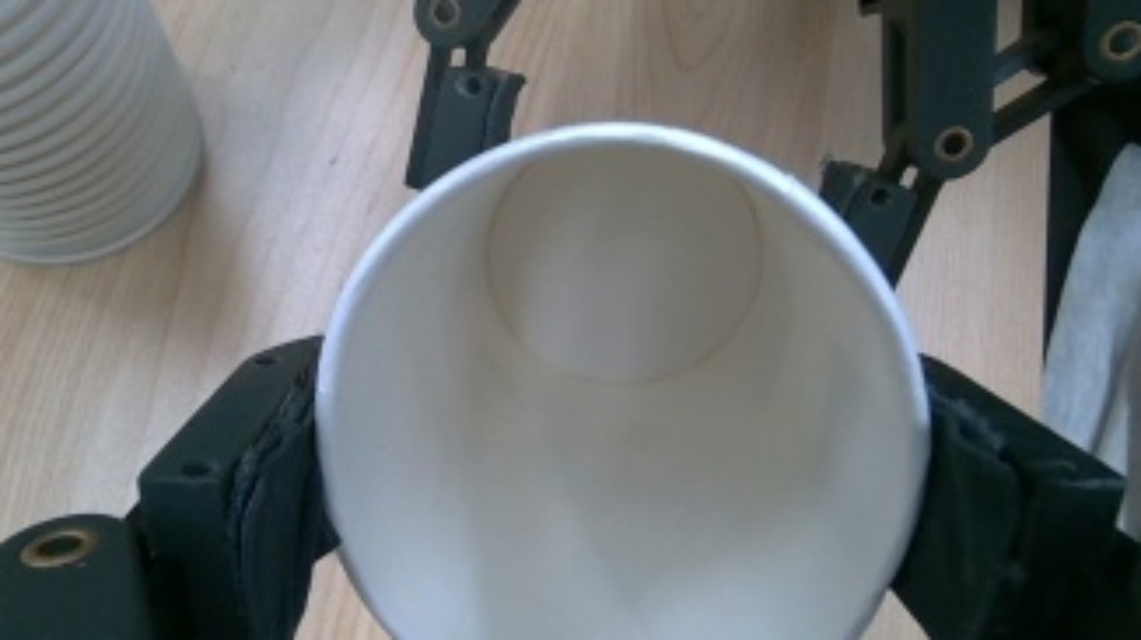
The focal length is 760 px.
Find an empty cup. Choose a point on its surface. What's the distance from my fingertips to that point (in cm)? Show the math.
Where the fingertips would meet: pixel (575, 391), depth ≈ 11.2 cm
Empty cup: pixel (624, 431), depth ≈ 12.9 cm
Ahead = object depth - fingertip depth = 12.9 - 11.2 = 1.7 cm
Right of the fingertips ≈ 1.0 cm
Down from the fingertips ≈ 0.7 cm
Straight-line distance = √(ahead² + right² + down²) = √(1.7² + 1.0² + 0.7²) = 2.1 cm
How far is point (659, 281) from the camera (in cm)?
12.7
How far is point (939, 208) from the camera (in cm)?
24.0
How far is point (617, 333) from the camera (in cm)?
13.3
